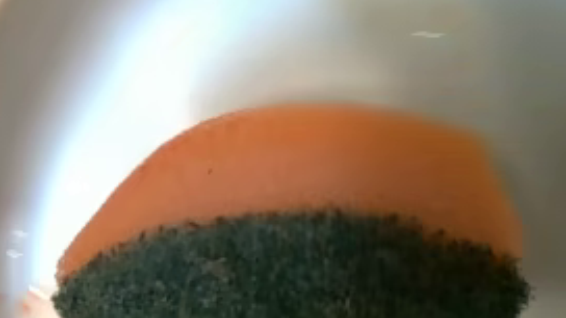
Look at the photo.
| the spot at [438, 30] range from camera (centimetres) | 10.7 |
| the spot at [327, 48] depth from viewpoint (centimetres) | 10.7 |
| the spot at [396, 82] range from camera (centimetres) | 10.9 |
